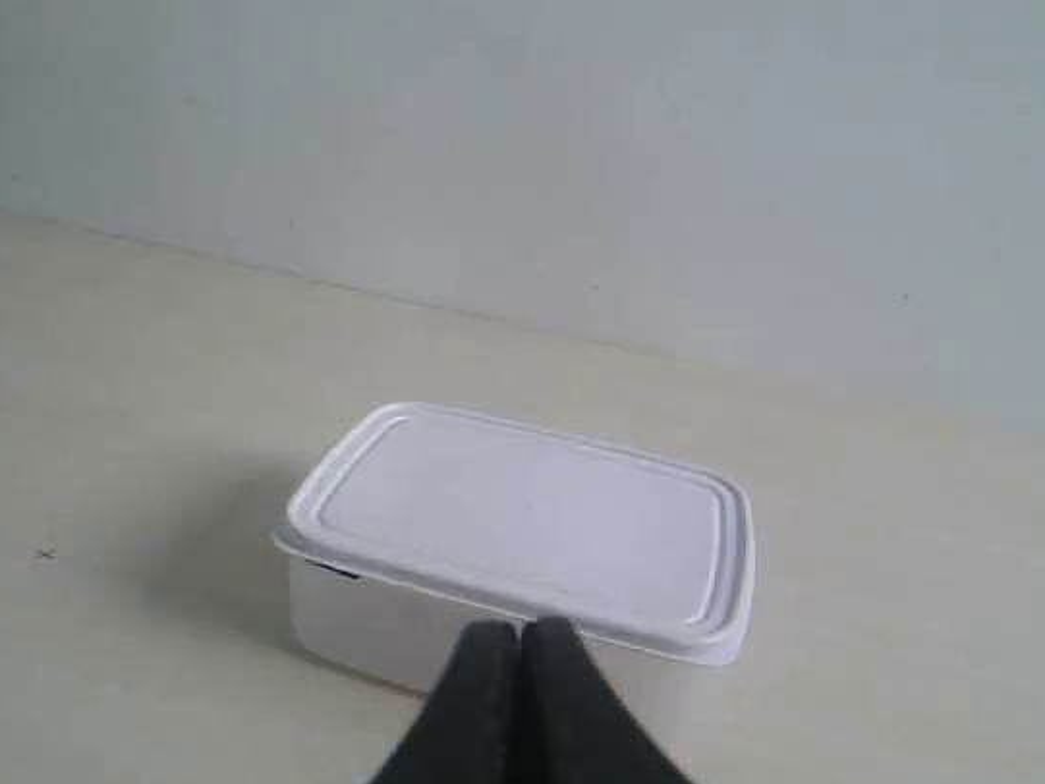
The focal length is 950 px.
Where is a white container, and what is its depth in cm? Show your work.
Pixel: (443, 520)
Edges: (284, 515), (748, 618)
Size in pixels = √((748 − 284)² + (618 − 515)²) = 475 px
Actual size ≈ 17.9 cm
Depth = focal length × actual size ÷ size in pixels = 950 × 17.9 ÷ 475 = 35.8 cm
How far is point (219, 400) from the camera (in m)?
0.58
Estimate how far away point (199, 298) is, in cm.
70.4
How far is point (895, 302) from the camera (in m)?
0.65
